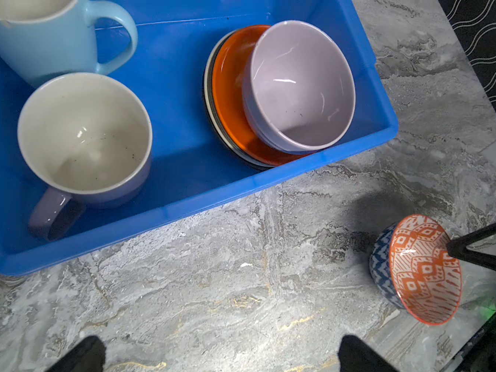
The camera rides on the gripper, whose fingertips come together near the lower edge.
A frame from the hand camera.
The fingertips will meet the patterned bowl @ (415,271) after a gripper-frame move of 0.256 m to the right, 0.128 m down and 0.192 m forward.
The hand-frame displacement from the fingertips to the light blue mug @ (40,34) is 0.124 m to the left, 0.111 m up and 0.143 m forward.
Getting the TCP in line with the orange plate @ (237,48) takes 0.019 m to the right and 0.112 m up.
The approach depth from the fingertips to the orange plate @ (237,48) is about 0.250 m.
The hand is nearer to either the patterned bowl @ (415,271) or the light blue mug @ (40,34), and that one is the light blue mug.
